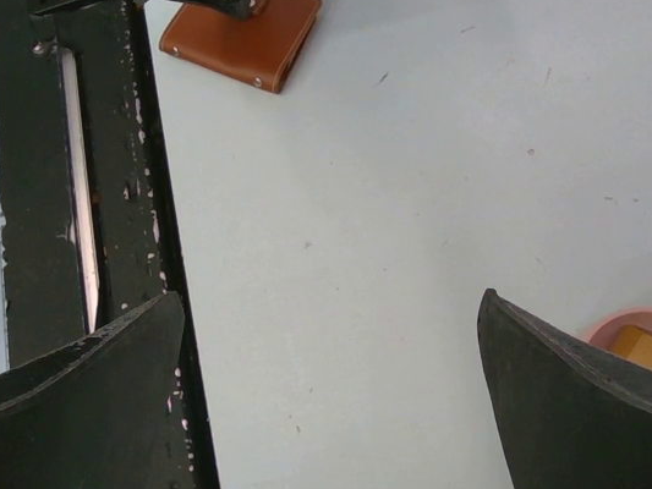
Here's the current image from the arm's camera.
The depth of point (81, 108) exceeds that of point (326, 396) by 0.085 metres.
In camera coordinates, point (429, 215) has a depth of 0.348 metres.
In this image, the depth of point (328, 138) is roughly 0.375 metres.
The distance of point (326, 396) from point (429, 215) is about 0.135 metres.
